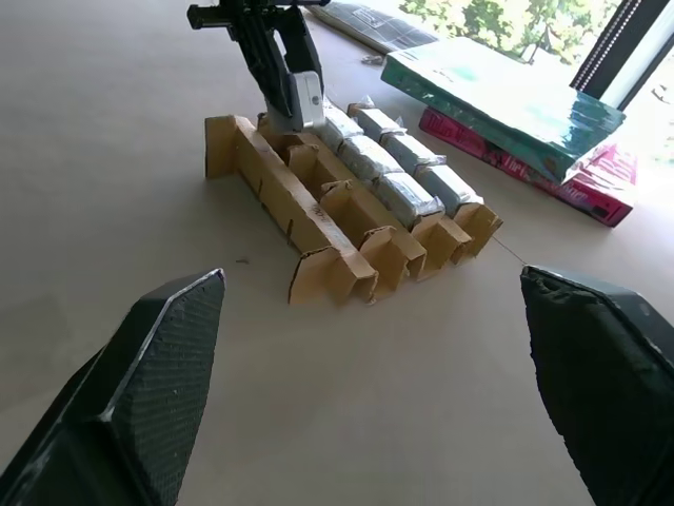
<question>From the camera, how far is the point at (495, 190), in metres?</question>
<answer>Approx. 0.431m.</answer>
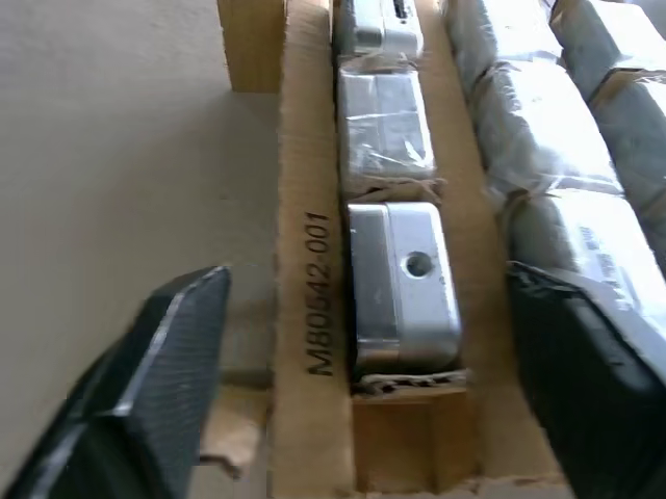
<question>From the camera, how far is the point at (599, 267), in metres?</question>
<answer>Approx. 0.085m.</answer>
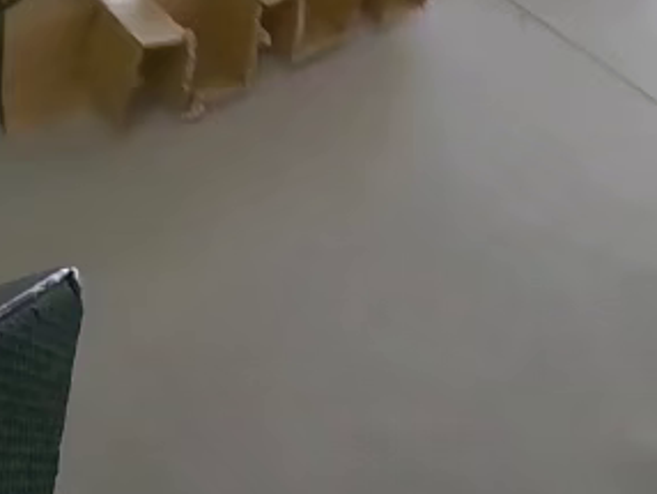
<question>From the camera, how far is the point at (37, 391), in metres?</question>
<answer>Approx. 0.089m.</answer>
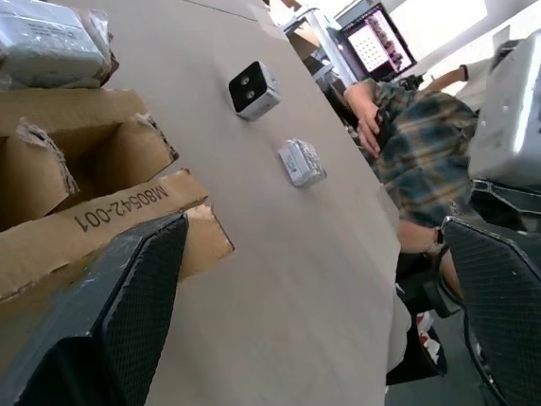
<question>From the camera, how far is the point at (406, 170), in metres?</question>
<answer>Approx. 0.949m.</answer>
